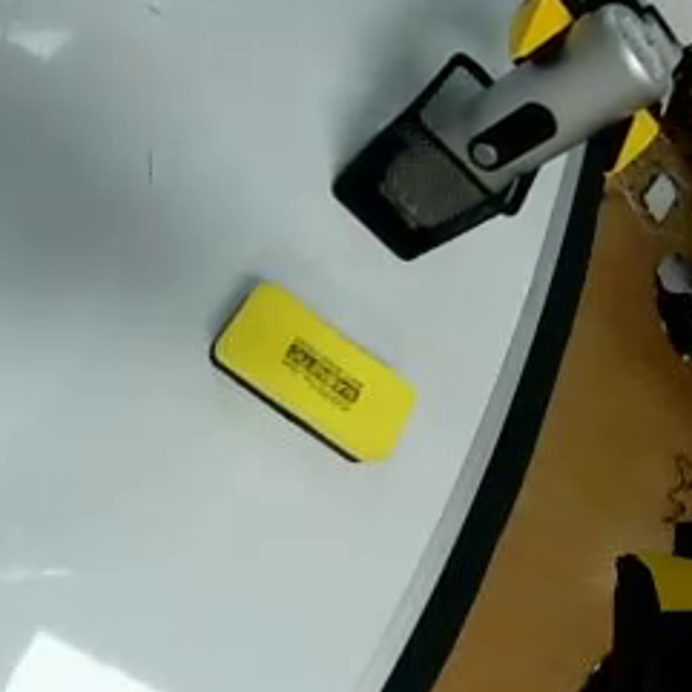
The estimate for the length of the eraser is 11.3 cm.
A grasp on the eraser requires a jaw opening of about 5.4 cm.
